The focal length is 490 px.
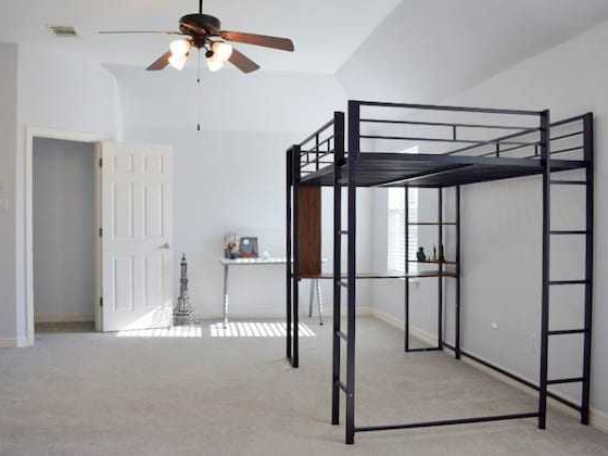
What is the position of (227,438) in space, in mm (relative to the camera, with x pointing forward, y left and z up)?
(2883, 453, -1242)

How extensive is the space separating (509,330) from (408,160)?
6.46 ft

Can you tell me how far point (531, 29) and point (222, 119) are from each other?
154 inches

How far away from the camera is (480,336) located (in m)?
4.34

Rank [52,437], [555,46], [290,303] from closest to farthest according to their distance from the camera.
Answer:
[52,437]
[555,46]
[290,303]

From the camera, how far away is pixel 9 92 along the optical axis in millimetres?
4855

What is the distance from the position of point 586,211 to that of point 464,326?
5.84 ft

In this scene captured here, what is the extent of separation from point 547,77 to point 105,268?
4714mm

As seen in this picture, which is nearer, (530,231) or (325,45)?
(530,231)

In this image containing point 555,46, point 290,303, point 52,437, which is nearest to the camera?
point 52,437

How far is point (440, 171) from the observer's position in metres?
3.40

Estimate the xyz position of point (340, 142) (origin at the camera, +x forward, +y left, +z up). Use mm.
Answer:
(3152, -232, 547)

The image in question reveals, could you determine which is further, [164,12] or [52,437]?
[164,12]

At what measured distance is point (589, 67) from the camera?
10.4 ft

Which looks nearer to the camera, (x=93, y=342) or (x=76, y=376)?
(x=76, y=376)

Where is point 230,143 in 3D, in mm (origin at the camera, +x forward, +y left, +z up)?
(6453, 971, 1113)

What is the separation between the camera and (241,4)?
3.91 meters

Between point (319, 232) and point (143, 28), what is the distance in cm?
244

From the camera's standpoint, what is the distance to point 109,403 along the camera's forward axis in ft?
11.1

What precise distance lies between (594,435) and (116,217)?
16.0 feet

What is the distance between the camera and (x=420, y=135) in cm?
546

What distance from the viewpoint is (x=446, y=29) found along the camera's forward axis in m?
3.95

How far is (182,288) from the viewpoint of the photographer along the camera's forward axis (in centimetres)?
607
